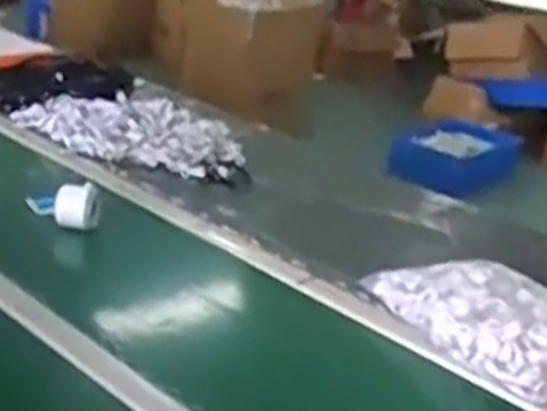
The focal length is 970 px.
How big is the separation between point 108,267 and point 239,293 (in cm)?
23.3

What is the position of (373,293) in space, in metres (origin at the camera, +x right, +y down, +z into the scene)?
(0.128, 0.115, 1.285)

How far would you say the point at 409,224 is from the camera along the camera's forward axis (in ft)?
5.169

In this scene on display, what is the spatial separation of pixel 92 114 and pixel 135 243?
0.502 metres

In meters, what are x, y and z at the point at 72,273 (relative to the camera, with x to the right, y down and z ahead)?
(-0.321, 0.109, 1.535)

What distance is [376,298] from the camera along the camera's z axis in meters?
1.274

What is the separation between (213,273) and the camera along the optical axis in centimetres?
144.2

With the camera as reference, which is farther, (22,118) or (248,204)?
(22,118)

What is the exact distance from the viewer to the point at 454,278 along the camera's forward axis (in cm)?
125.7

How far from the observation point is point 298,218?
1.635 meters

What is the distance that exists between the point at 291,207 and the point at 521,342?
2.075 feet

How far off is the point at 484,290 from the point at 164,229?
1.595 ft

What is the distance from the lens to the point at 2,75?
2205 millimetres

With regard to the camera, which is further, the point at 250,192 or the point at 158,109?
the point at 158,109

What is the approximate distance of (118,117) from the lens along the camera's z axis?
73.11 inches

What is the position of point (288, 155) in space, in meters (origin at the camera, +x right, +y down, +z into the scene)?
(0.028, -0.096, 1.895)

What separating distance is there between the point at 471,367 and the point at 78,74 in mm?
1338

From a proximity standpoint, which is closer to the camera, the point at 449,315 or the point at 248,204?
the point at 449,315

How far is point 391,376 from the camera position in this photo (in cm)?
116.5

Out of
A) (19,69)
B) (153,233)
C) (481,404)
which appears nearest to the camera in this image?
(481,404)

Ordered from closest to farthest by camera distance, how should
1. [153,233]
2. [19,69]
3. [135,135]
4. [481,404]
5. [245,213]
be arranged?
[481,404] → [153,233] → [245,213] → [135,135] → [19,69]

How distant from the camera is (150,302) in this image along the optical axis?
1.450 m

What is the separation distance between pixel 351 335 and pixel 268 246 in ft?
0.874
